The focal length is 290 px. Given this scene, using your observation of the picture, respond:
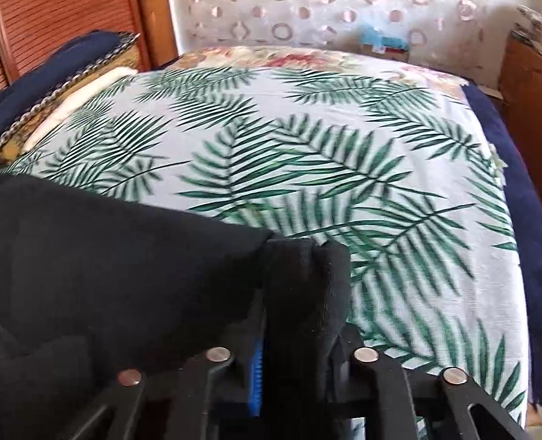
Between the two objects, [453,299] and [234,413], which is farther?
[453,299]

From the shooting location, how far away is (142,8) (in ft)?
3.145

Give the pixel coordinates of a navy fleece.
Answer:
(51, 87)

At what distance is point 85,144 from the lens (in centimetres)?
24.9

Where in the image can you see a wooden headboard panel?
(8,21)

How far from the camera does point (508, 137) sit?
57.8cm

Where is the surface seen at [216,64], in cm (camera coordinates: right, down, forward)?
(-23.2, -62.5, 105.9)

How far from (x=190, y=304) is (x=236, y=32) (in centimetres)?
213.7

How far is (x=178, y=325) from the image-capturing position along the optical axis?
4.83 inches

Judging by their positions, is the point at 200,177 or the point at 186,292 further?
the point at 200,177

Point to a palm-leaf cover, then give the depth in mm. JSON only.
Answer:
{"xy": [317, 168], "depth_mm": 198}

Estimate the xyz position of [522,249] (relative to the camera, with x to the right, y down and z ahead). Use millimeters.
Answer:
(400, 48, 343)

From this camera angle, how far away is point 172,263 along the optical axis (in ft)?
0.437

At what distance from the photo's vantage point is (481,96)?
2.546 feet

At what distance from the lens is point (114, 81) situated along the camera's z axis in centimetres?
34.2

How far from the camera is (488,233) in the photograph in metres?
0.148

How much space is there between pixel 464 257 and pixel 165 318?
0.526 feet

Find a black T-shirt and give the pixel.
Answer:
(70, 262)

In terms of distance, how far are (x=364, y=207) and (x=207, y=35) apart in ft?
7.298

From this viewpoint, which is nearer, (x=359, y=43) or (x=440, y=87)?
(x=440, y=87)

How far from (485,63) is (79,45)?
202.8 cm
